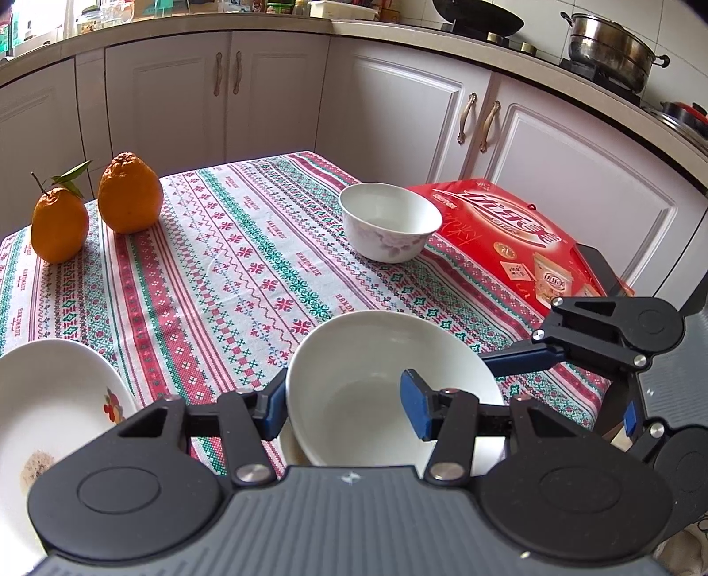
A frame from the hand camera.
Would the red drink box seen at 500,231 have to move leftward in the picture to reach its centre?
Yes.
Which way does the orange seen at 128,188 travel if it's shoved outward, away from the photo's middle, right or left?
Left.
